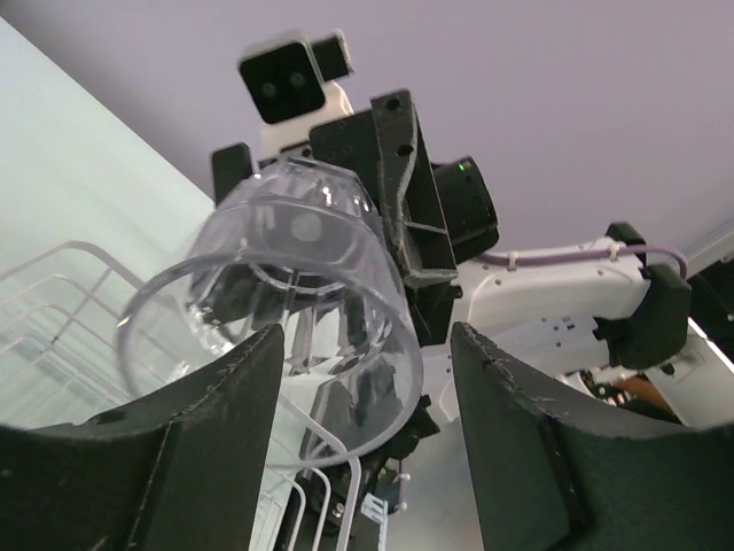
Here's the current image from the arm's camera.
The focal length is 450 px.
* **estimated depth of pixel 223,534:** 3.5 in.
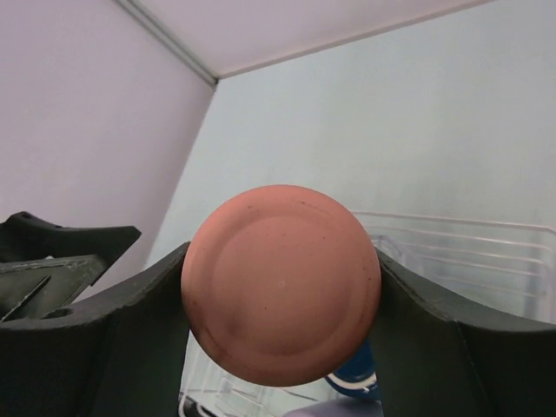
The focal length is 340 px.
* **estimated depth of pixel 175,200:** 31.9 in.
